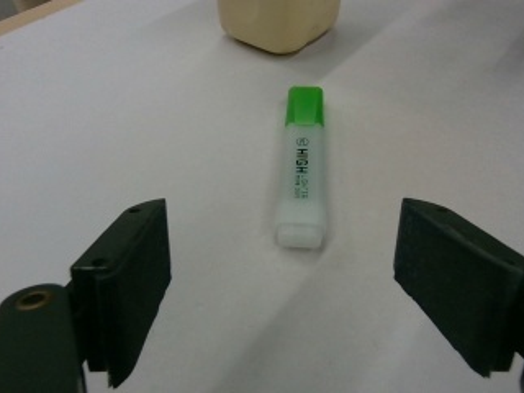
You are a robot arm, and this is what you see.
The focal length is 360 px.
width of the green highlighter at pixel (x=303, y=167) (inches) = 1
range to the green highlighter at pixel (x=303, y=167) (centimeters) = 20
